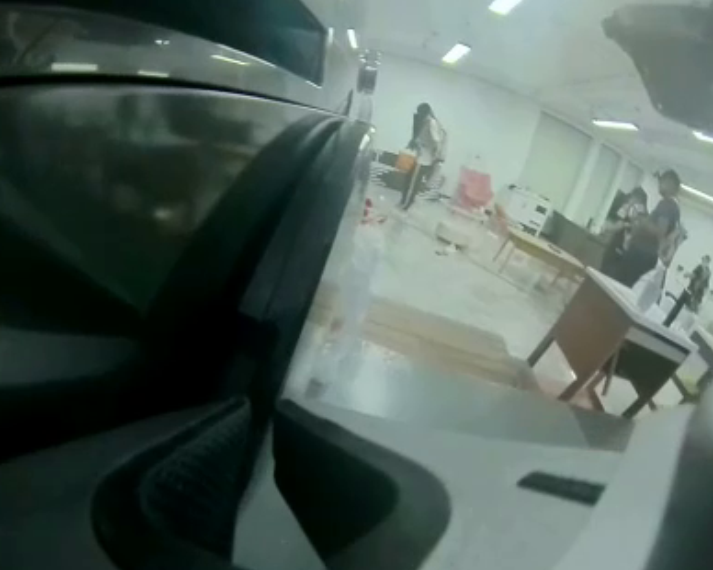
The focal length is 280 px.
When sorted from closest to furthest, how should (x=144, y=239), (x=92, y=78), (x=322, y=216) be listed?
(x=92, y=78) < (x=144, y=239) < (x=322, y=216)

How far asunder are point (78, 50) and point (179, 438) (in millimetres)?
94

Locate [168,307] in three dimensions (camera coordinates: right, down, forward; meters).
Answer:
(-0.067, 0.009, 0.085)

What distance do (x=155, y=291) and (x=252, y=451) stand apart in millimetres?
75

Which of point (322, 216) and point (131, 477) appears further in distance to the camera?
point (322, 216)

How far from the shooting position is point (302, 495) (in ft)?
0.285

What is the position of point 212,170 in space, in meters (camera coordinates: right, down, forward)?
(-0.049, -0.042, 0.084)

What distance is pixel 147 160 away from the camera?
5.0 cm

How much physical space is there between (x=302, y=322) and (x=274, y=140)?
0.270ft

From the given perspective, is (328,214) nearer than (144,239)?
No

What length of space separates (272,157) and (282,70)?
0.038m

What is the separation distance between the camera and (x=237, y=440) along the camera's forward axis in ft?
0.296

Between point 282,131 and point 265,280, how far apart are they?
0.070 metres

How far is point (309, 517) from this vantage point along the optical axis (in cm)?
8.5

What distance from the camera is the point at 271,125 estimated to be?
4.17 inches

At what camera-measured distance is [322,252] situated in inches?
4.80

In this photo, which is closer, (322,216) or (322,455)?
(322,455)

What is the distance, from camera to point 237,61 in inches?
2.57

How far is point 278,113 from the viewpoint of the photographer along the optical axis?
10.8 centimetres

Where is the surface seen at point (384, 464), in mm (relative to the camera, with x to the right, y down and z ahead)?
(10, 48, 72)

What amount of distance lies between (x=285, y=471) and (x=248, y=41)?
153mm

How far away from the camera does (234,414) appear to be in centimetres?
8.6

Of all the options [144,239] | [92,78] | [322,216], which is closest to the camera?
[92,78]
